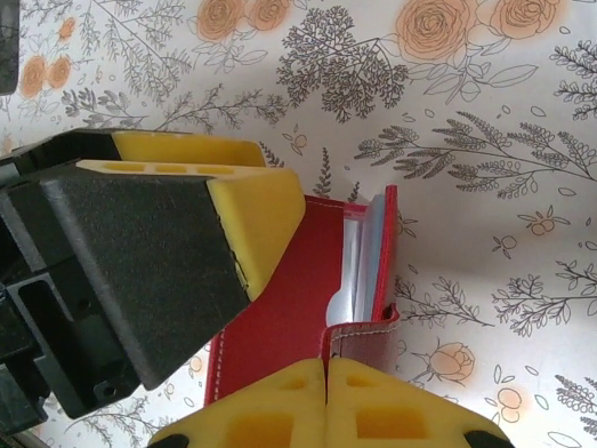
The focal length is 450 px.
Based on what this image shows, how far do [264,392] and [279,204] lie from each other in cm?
6.6

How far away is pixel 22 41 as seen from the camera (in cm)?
42.0

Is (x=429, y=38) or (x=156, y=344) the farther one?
(x=429, y=38)

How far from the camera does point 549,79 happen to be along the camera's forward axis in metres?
0.184

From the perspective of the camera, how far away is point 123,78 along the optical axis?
0.335m

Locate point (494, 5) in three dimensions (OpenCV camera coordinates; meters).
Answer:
(0.092, -0.102, 0.200)

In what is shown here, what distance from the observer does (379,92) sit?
0.225m

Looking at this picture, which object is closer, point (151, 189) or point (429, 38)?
point (151, 189)

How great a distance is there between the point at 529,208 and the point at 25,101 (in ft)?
1.379

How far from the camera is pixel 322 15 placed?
0.249 metres

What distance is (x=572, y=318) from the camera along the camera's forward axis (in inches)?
6.75

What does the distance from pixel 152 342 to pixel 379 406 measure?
0.068 meters

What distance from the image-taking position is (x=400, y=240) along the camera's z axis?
8.32 inches

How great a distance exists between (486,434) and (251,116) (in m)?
0.233

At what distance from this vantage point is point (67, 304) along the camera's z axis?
0.112 metres

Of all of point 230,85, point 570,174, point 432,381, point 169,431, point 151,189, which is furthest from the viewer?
point 230,85

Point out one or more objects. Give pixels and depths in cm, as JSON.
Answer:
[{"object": "red wallet", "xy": [293, 303], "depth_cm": 20.6}]

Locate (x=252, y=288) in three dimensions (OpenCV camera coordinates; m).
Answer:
(-0.012, 0.018, 0.123)
